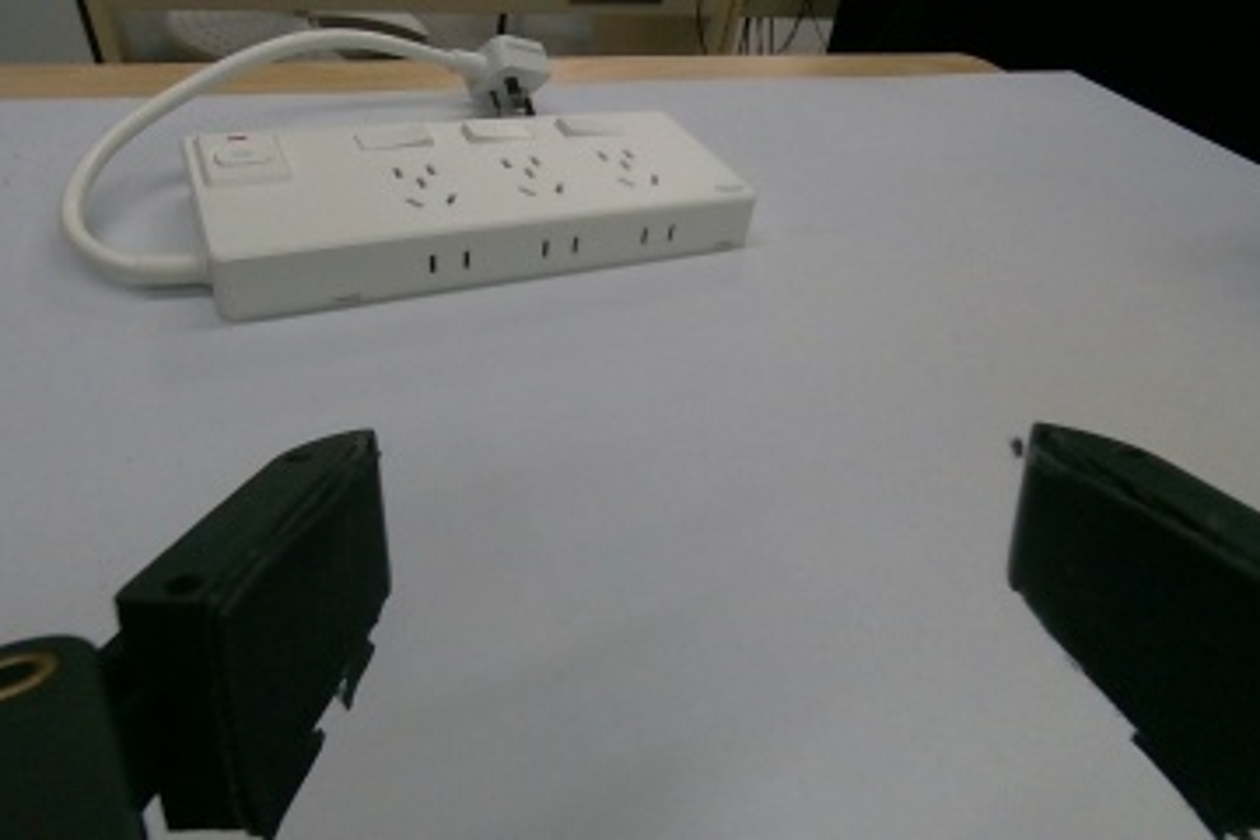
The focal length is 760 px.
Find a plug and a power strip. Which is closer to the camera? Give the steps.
Plug: at (509, 75), depth ≈ 37.5 cm
Power strip: at (355, 218), depth ≈ 26.0 cm
Comparison: 26.0 < 37.5
Closer to the camera: power strip
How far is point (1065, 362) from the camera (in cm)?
31.4
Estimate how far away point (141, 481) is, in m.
0.198
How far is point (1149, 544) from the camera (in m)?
0.074
